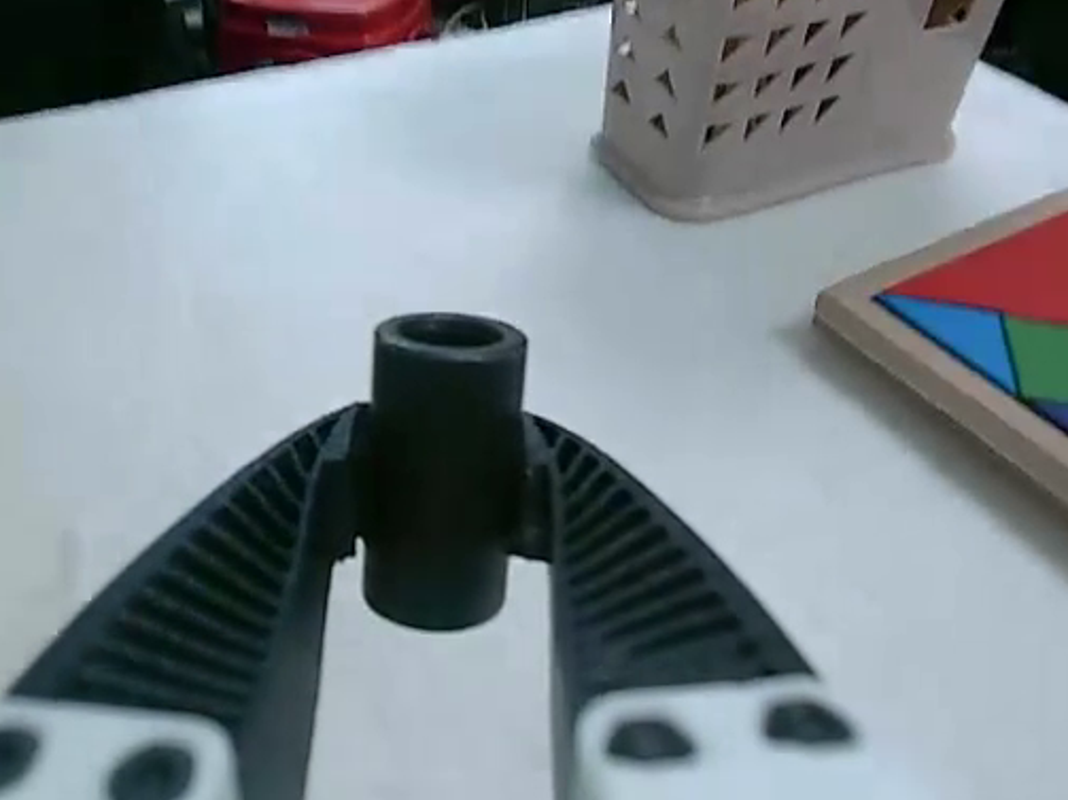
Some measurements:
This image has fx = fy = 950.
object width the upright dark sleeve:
2.1 centimeters.
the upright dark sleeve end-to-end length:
4.1 centimeters.
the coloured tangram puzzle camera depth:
27.1 centimeters.
